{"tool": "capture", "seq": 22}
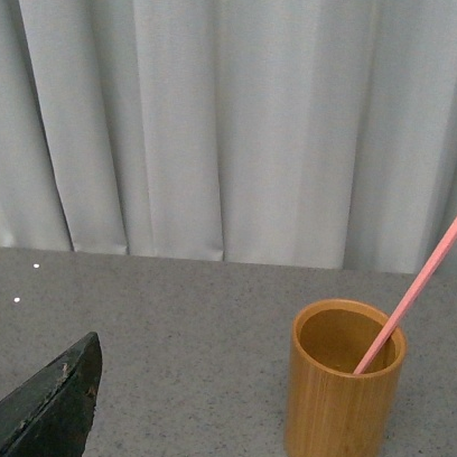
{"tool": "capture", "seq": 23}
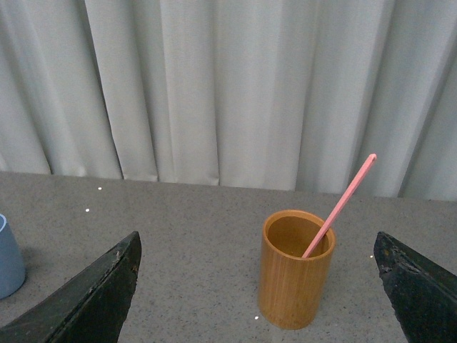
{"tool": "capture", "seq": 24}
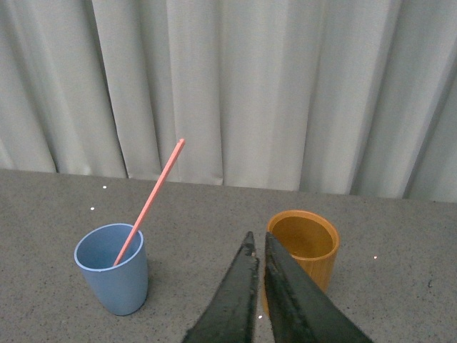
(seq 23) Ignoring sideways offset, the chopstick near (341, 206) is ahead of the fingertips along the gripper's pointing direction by 17.9 cm.
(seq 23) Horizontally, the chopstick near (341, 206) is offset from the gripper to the right.
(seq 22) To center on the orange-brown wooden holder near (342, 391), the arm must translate right.
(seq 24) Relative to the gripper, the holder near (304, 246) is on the right.
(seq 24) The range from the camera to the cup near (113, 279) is 32.3 cm.
